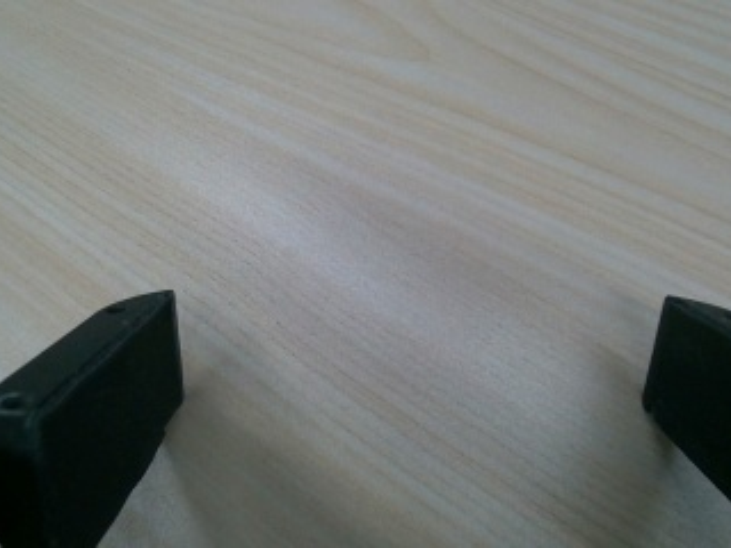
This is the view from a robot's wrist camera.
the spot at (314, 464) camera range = 9.5 cm
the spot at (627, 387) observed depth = 10.2 cm
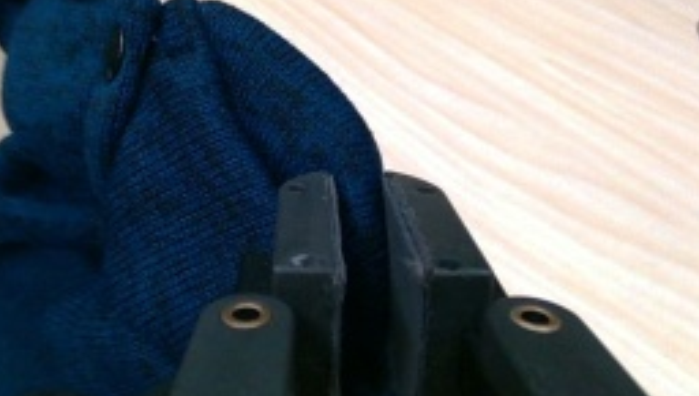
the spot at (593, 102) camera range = 29.0 cm
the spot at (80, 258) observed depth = 21.5 cm
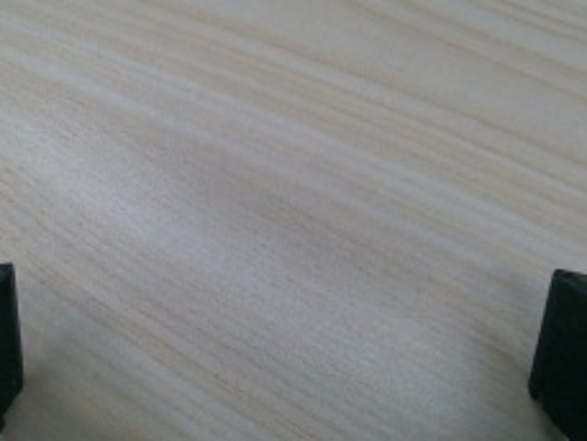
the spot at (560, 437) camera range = 10.3 cm
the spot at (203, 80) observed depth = 13.3 cm
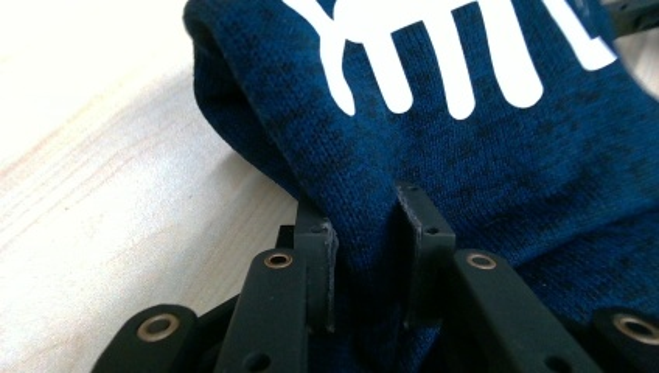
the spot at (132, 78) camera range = 12.8 cm
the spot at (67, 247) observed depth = 10.9 cm
